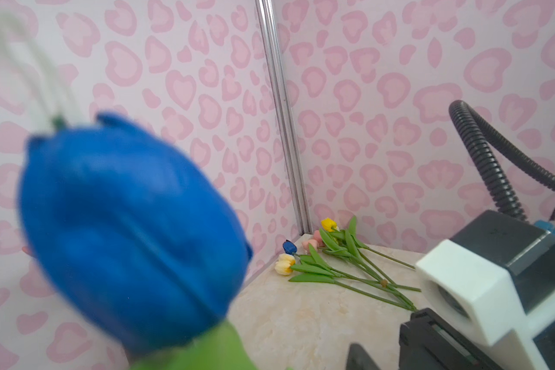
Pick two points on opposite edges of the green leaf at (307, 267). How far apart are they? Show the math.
Actual size ≈ 9.2 cm
Endpoints: (291, 265), (331, 272)
Apparent size = √((331 - 291)² + (272 - 265)²) = 41 px
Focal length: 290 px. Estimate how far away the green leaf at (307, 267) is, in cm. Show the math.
Depth = focal length × actual size / apparent size = 290 × 9.2 / 41 = 65.1 cm
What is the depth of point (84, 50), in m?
0.478
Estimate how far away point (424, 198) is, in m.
0.688
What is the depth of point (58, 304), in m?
0.458
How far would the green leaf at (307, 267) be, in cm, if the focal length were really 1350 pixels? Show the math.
Depth = focal length × actual size / apparent size = 1350 × 9.2 / 41 = 302.9 cm
